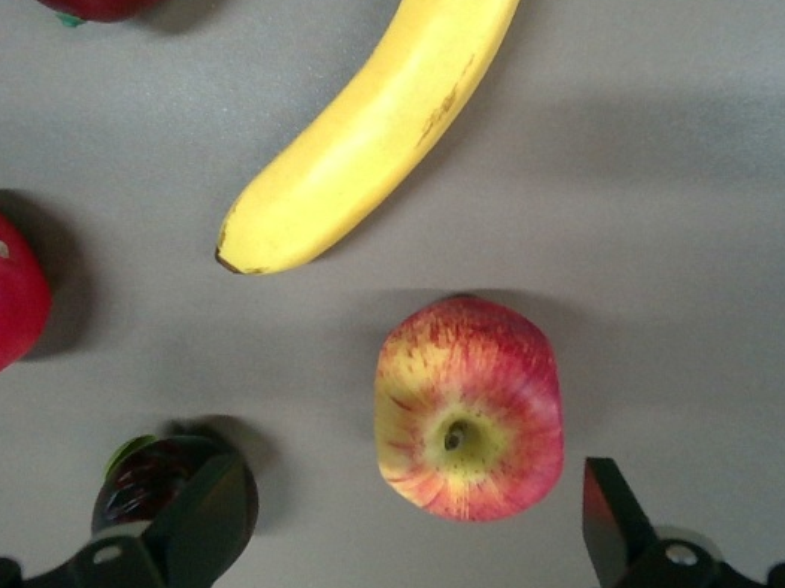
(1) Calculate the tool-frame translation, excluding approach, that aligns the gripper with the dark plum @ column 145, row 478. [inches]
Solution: 4.1 in left; 0.8 in down.
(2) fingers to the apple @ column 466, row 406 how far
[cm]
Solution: 2.9 cm.
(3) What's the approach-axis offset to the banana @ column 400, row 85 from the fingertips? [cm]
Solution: 2.6 cm.
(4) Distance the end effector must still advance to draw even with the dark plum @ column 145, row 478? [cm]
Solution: 5.2 cm.
